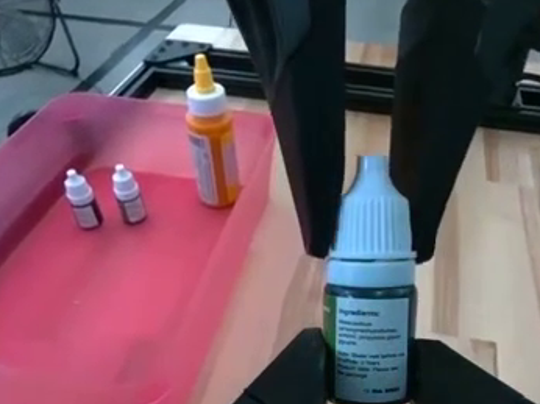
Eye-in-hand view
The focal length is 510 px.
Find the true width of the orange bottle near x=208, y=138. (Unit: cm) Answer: 3.3 centimeters.
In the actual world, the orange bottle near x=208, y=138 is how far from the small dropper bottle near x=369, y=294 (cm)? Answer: 31.3 centimeters.
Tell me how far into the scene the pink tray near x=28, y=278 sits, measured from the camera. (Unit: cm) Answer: 36.0 centimeters.
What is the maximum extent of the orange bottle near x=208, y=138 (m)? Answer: 0.119 meters.
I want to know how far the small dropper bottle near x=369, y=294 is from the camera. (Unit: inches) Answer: 3.7 inches.
